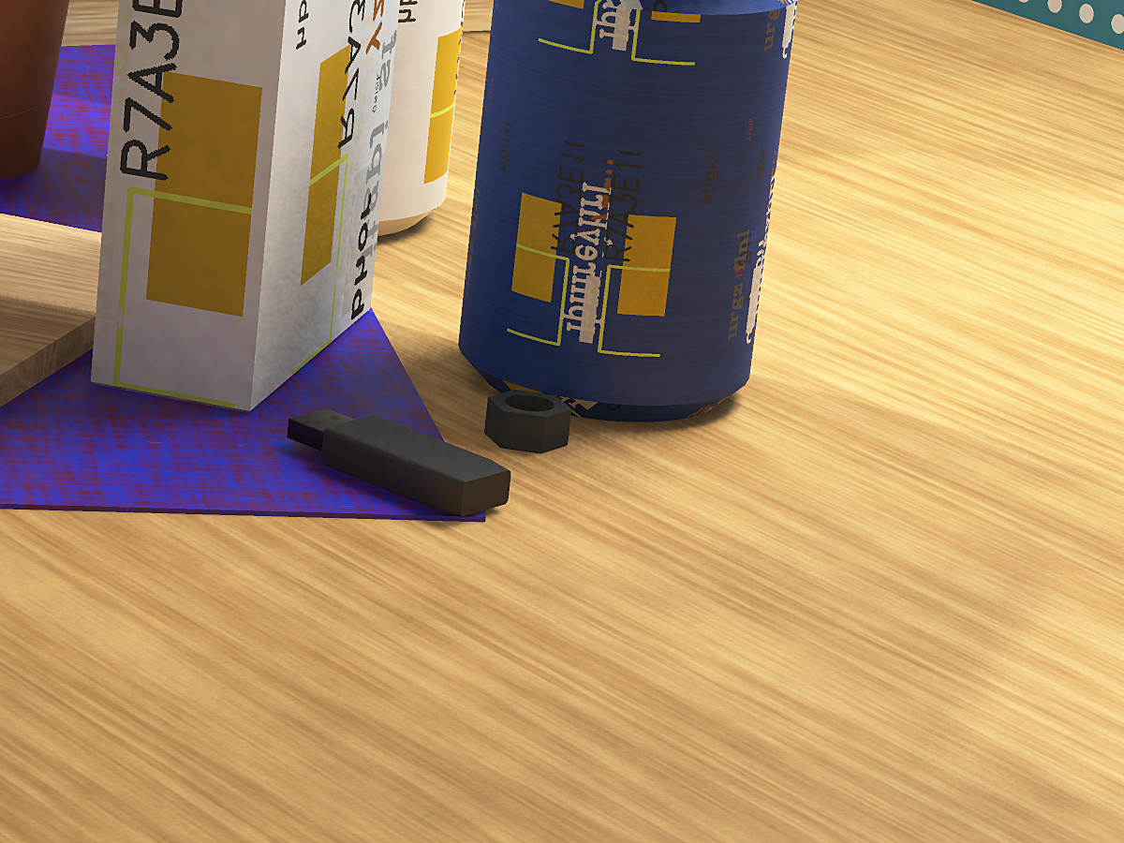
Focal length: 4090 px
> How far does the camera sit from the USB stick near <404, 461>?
0.842 metres
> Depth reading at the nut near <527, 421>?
0.882 metres
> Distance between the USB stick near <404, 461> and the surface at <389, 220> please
0.188 metres
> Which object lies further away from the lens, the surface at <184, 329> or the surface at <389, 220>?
the surface at <389, 220>
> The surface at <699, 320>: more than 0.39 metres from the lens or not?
yes
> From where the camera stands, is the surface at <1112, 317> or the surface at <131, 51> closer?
the surface at <131, 51>
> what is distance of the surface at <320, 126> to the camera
0.898 metres
